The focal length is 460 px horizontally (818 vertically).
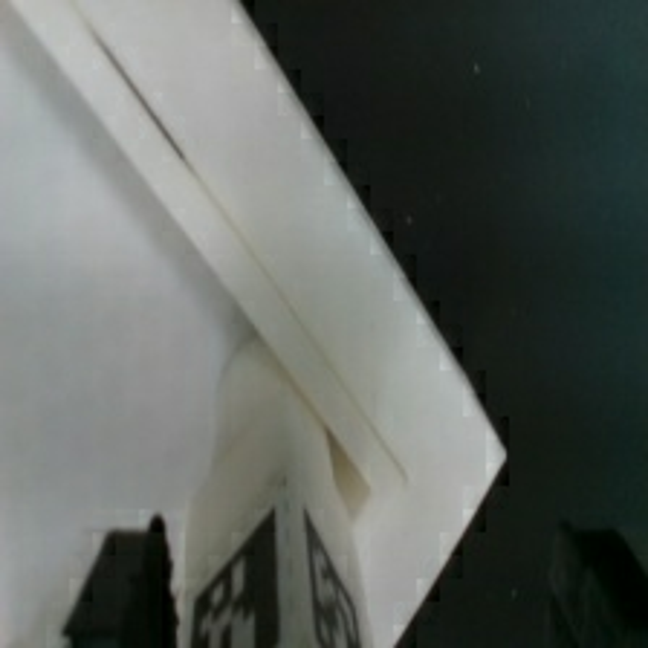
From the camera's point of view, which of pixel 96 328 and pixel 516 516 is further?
pixel 516 516

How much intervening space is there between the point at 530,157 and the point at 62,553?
0.16 m

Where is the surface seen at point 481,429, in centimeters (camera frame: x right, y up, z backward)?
(4.1, -1.7, -12.3)

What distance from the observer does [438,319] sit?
0.481 ft

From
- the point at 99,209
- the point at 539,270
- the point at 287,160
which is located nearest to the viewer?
the point at 287,160

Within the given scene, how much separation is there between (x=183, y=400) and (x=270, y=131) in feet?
0.20

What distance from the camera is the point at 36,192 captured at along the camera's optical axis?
0.390 ft

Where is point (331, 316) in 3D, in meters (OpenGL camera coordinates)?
(0.001, 0.000, -0.110)

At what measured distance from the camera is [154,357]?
0.13 m

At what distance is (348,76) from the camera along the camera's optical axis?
4.99 inches

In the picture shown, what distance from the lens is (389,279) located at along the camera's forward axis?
0.11m

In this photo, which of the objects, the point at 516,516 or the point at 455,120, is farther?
the point at 516,516

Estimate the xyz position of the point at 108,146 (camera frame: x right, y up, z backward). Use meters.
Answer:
(-0.057, 0.025, -0.119)

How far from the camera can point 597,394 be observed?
16.2 centimetres

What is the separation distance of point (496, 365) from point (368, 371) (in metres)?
0.06

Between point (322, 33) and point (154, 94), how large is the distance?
0.159ft

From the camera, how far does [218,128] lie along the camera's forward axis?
0.318 ft

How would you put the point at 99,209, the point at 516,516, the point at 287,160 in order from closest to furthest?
the point at 287,160 → the point at 99,209 → the point at 516,516

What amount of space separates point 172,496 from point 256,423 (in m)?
0.05

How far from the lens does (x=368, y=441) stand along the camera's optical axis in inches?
4.67

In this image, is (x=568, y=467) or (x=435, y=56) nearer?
(x=435, y=56)

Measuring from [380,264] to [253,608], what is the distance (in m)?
0.06

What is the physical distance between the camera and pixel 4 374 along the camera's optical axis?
0.13m
